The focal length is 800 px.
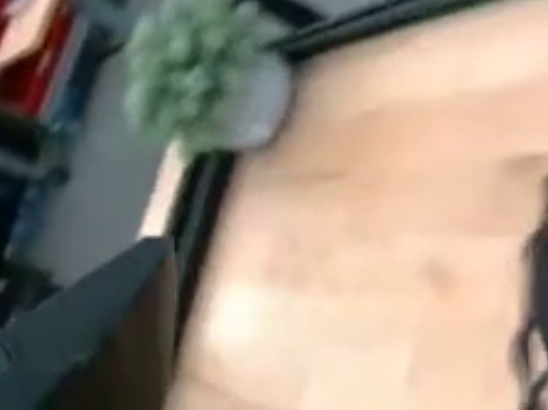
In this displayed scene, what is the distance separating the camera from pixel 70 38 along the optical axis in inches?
169.52

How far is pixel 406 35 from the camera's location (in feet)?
1.92

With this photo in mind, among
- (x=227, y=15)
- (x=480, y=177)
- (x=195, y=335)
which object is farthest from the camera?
(x=195, y=335)

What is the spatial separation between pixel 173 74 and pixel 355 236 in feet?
0.68

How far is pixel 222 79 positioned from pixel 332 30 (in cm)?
10.0

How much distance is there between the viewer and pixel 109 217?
3511 millimetres

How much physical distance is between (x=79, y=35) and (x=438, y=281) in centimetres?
414.2

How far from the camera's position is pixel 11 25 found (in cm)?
281.3

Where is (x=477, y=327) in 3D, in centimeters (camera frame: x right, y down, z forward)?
(11.1, 6.6, 44.1)

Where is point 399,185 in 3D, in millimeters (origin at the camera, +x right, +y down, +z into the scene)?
(85, -14, 539)

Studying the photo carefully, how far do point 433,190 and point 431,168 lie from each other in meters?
0.02

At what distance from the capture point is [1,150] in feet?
13.62

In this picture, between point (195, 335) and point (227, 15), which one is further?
point (195, 335)

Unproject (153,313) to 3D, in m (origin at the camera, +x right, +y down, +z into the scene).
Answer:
(-0.014, 0.012, 0.092)

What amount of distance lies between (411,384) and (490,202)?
11.5 centimetres

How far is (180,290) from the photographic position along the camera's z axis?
74.3 centimetres

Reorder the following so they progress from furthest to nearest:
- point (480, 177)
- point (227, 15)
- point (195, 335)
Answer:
point (195, 335)
point (227, 15)
point (480, 177)

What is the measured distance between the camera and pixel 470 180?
0.48m

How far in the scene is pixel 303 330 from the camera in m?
0.58

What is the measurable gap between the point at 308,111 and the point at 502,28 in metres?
0.22

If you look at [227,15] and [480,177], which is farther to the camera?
[227,15]

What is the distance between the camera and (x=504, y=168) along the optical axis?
45.9 cm
